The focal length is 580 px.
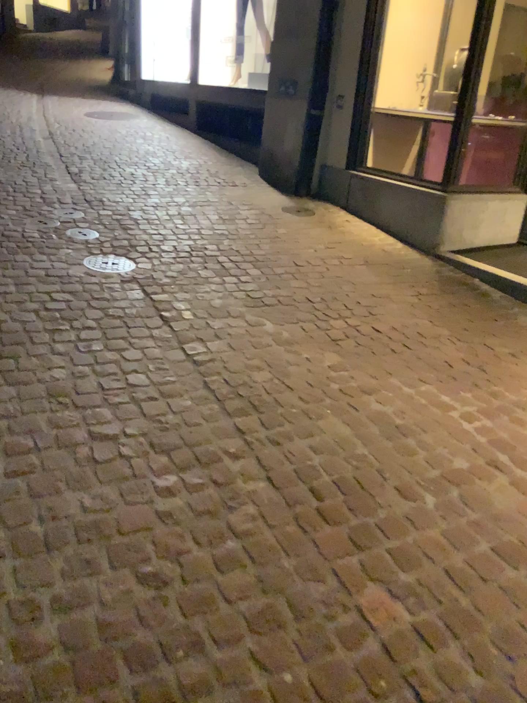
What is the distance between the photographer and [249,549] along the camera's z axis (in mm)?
1692

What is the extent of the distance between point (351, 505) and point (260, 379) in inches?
30.8

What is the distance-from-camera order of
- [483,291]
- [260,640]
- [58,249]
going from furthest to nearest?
[483,291] → [58,249] → [260,640]

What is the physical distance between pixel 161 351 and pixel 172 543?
3.63ft

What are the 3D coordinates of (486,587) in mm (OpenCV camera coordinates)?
(644, 703, 1669)

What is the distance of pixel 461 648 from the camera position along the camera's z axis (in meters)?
1.49

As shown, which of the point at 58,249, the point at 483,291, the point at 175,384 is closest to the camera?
the point at 175,384

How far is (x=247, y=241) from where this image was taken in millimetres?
4117

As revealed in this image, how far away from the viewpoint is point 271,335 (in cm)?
292

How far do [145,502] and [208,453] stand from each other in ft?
1.06

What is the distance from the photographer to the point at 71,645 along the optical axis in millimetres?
1356

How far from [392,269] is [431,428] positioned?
1.89 m

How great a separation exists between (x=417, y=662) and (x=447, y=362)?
169 cm

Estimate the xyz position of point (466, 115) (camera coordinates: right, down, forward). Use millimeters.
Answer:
(1440, -1611, 4082)

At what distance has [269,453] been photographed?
209cm

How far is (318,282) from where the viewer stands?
143 inches

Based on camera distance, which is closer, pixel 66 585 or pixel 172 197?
pixel 66 585

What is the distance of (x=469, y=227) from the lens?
14.3ft

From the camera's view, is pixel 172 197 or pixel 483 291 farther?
pixel 172 197

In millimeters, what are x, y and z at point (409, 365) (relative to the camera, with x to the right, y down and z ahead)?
(712, 104, 2814)

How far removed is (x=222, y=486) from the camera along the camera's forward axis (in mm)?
1914

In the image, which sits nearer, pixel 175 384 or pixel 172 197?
pixel 175 384

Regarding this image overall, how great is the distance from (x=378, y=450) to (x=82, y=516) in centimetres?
109
